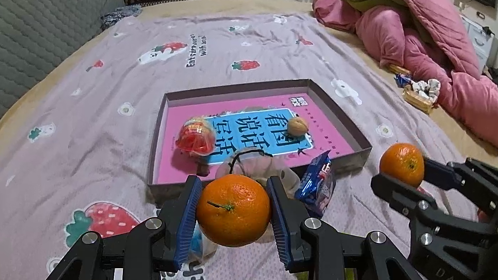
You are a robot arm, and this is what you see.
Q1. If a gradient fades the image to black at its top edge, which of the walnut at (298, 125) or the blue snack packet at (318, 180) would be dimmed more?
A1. The walnut

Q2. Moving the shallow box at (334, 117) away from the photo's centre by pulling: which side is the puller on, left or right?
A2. Right

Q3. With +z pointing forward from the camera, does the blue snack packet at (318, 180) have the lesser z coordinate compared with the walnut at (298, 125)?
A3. Yes

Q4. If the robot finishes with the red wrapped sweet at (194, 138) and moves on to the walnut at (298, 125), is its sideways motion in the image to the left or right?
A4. Right

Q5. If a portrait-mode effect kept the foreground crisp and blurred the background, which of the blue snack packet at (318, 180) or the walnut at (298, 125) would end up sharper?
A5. The blue snack packet

